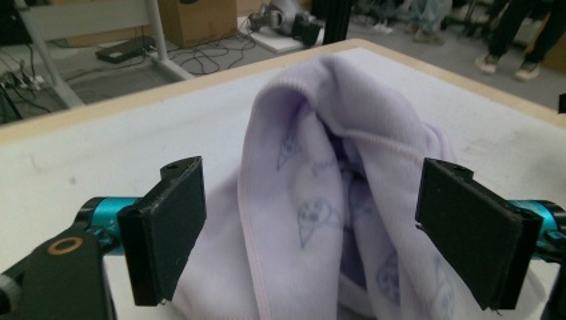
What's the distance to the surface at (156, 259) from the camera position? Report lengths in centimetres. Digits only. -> 6.8
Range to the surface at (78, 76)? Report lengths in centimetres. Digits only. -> 171.1
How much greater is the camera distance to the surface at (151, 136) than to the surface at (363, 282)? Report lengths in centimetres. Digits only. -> 13.9
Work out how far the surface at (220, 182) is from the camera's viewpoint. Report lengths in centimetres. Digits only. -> 26.6
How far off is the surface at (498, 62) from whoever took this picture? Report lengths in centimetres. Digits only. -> 240.8
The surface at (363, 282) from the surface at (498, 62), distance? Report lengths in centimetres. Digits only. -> 298.2
